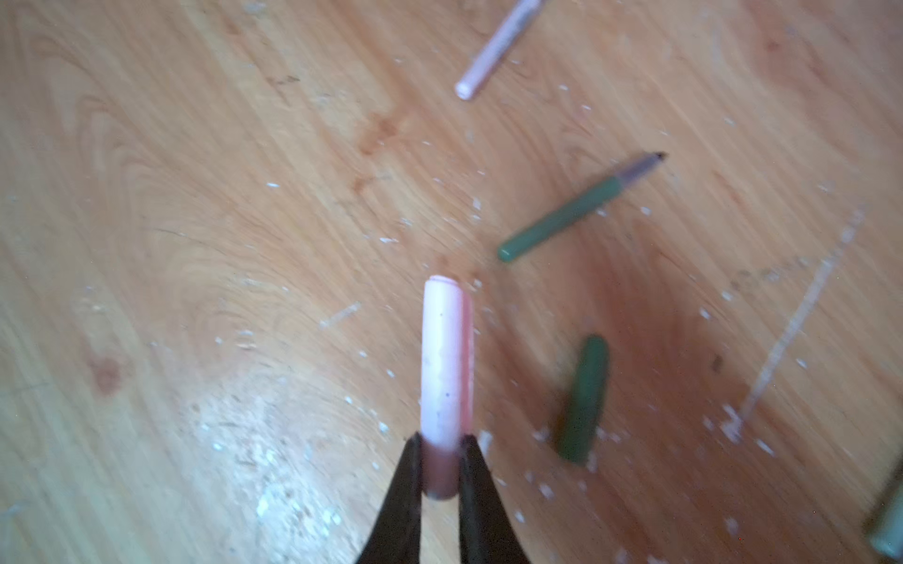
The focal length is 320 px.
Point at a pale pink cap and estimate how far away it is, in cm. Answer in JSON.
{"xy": [443, 352], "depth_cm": 9.4}
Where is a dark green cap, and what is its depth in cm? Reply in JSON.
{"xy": [583, 398], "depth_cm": 15.5}
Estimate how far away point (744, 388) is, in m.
0.18
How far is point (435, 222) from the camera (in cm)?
17.4
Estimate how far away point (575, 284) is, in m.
0.18
